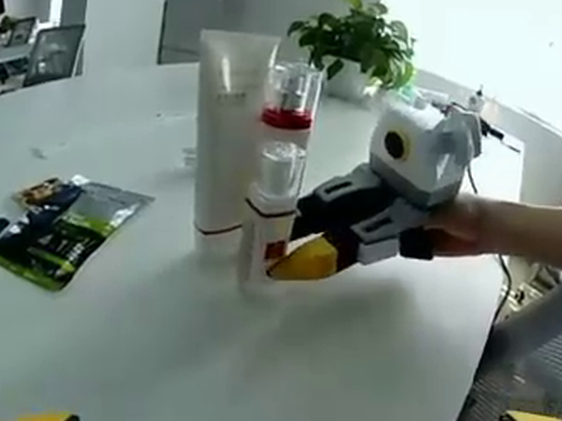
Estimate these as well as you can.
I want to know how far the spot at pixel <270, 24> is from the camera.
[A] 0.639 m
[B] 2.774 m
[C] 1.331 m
[B] 2.774 m
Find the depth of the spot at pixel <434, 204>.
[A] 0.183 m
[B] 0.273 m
[B] 0.273 m
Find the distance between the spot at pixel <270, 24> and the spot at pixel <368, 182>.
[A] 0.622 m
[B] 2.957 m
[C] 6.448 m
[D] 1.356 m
[B] 2.957 m
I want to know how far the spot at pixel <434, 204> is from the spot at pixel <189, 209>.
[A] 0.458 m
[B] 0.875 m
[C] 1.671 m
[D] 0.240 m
[D] 0.240 m
